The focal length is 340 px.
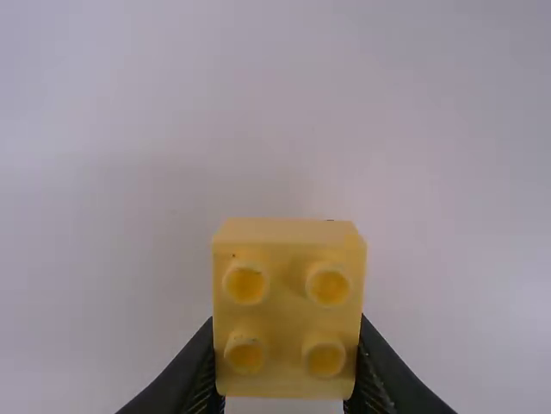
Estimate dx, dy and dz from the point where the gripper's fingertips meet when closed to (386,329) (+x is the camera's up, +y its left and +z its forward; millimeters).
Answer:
(-16, -44, 47)

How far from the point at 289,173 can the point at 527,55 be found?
4.43 inches

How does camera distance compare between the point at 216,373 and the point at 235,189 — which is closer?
the point at 216,373

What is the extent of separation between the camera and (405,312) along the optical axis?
14.2cm

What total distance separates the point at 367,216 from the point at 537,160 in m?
0.077

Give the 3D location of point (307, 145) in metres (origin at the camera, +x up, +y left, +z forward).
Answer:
(0.027, -0.010, 0.140)

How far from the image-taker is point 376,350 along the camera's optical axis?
0.226 feet

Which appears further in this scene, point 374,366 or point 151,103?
point 151,103

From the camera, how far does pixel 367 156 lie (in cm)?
14.0

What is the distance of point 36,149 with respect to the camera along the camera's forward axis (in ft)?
0.450

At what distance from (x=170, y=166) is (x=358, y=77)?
0.086 meters

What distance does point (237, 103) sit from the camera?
13.9cm

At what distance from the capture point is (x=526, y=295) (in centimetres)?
14.3

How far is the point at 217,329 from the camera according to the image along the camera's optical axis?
0.076 metres

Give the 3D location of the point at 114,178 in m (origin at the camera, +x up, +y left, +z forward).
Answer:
(0.013, 0.069, 0.138)

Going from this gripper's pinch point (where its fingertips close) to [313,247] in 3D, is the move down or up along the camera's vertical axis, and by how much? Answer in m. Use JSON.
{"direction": "up", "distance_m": 0.026}

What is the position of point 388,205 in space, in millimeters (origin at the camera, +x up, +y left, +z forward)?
(2, -44, 141)

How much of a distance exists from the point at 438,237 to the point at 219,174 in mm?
96

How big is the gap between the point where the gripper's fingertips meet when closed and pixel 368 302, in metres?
0.059

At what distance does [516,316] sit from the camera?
143 millimetres

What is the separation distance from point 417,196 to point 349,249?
80mm

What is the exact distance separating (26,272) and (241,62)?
0.125 m

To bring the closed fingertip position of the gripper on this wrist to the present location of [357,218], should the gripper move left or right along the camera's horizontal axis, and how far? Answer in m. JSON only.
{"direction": "right", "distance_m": 0.031}

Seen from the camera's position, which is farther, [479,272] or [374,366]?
[479,272]

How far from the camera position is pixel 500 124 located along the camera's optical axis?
141 mm
